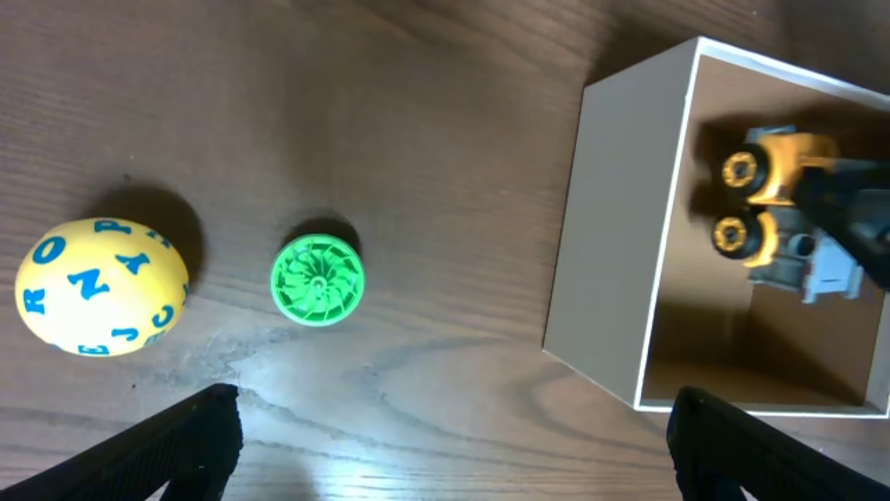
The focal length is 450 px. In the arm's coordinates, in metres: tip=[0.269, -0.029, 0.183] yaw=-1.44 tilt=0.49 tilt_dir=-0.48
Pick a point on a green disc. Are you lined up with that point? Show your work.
Green disc: pixel (319, 283)
Where the gripper would land: (360, 292)
Error right in the picture ~ -0.023 m
Error up in the picture ~ 0.005 m
Picture right, in the arm's axes = (cos(yaw), sin(yaw)) = (cos(-1.44), sin(-1.44)) = (0.130, -0.991)
Picture up, in the arm's axes = (-sin(yaw), cos(yaw)) = (0.991, 0.130)
Move = error right * picture right + error up * picture up = -0.023 * (0.130, -0.991) + 0.005 * (0.991, 0.130) = (0.002, 0.023) m
Goal = tip + move = (0.269, -0.029) + (0.002, 0.023) = (0.271, -0.006) m
Distance to move = sqrt(0.002**2 + 0.023**2) = 0.023 m
Lined up (within 0.02 m)? 0.023 >= 0.02, so no
